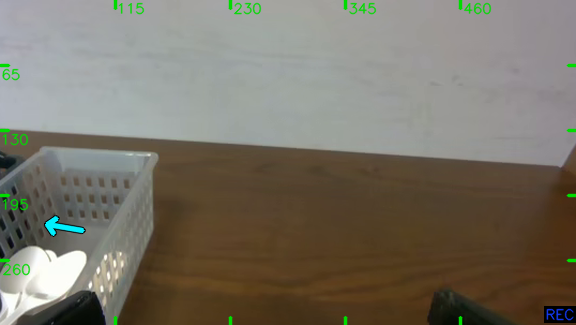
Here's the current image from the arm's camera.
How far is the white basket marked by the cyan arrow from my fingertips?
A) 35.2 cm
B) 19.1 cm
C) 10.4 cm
A

